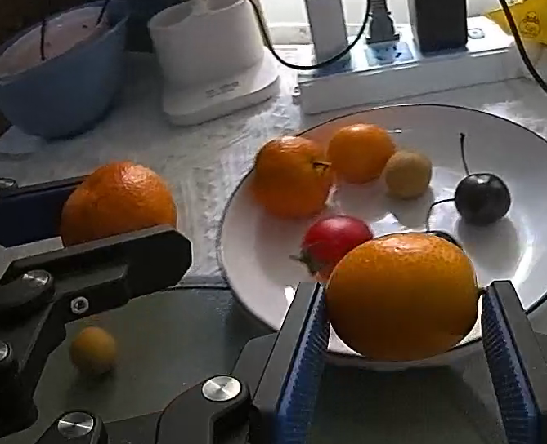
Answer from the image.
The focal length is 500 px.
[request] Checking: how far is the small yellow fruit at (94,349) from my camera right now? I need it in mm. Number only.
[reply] 230
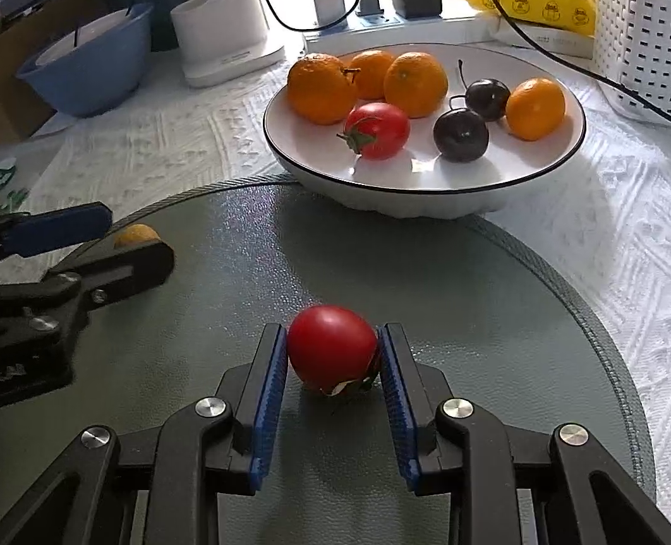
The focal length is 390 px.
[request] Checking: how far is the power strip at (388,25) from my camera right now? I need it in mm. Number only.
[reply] 286
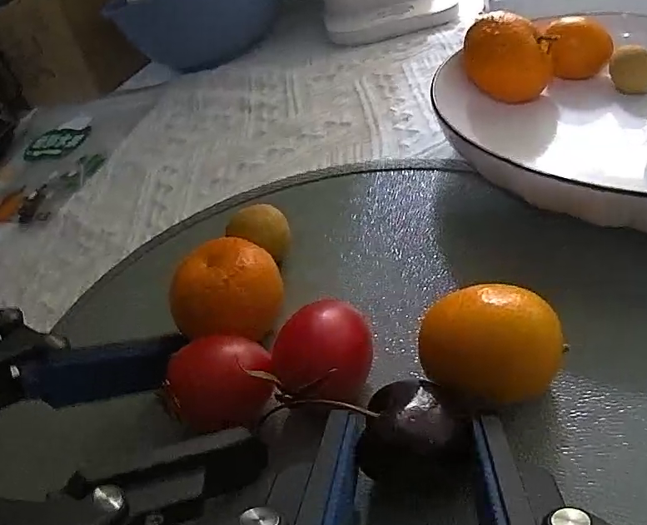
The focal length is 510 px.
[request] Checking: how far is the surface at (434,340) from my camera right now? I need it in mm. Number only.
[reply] 126
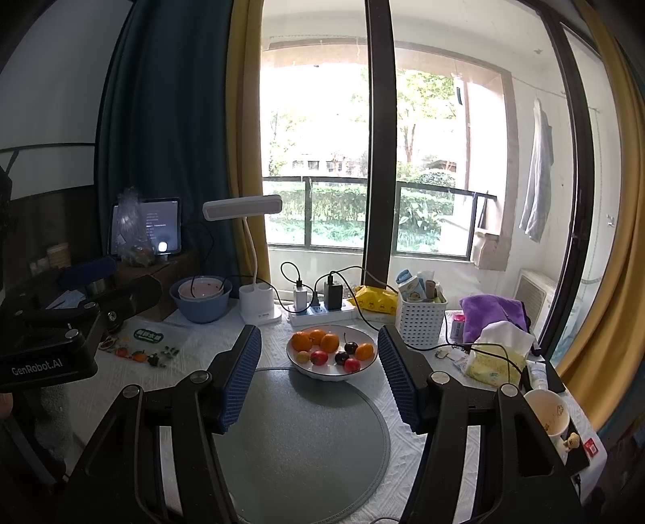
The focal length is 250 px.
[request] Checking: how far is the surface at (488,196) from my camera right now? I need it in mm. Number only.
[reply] 1844
